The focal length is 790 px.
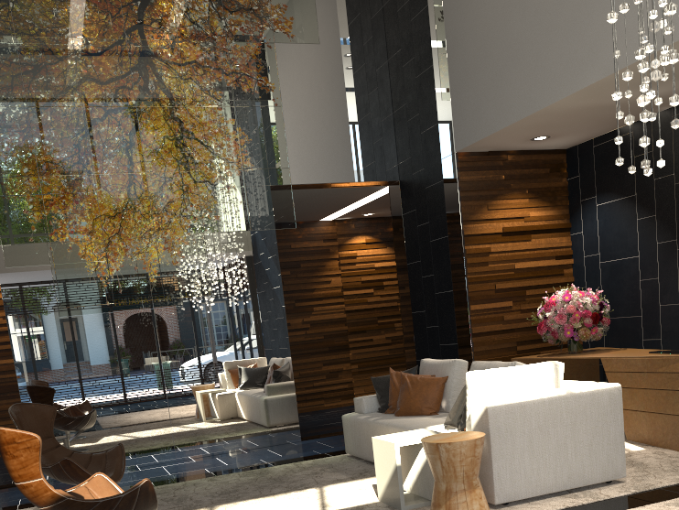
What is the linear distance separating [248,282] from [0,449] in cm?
479

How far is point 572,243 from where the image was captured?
8.56 metres

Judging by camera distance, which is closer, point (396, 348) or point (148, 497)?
point (148, 497)

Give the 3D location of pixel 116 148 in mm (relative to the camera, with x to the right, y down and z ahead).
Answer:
(-1977, -897, 7578)

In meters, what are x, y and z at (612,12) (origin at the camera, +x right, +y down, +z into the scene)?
(1.16, -0.99, 3.64)

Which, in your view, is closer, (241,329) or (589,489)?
(589,489)

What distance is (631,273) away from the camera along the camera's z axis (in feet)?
25.2

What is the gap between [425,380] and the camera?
6.65 metres

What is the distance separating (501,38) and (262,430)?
4.51 metres

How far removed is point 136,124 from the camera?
7664 mm

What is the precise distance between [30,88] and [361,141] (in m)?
3.51

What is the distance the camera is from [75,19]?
7602 mm

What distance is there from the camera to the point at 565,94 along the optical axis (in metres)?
6.53

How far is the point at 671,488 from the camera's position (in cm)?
479

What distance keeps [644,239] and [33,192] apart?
551 cm

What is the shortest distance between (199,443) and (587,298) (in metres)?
4.28

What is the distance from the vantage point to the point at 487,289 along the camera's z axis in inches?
322

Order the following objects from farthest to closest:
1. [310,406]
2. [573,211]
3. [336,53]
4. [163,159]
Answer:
[310,406] → [336,53] → [573,211] → [163,159]

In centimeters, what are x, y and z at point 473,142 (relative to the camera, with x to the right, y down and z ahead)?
(127, -103, 789)

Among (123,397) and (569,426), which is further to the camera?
(123,397)

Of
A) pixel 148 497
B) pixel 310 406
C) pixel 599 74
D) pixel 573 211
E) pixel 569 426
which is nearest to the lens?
pixel 148 497

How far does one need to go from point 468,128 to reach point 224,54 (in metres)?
2.37

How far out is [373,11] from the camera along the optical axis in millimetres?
9618
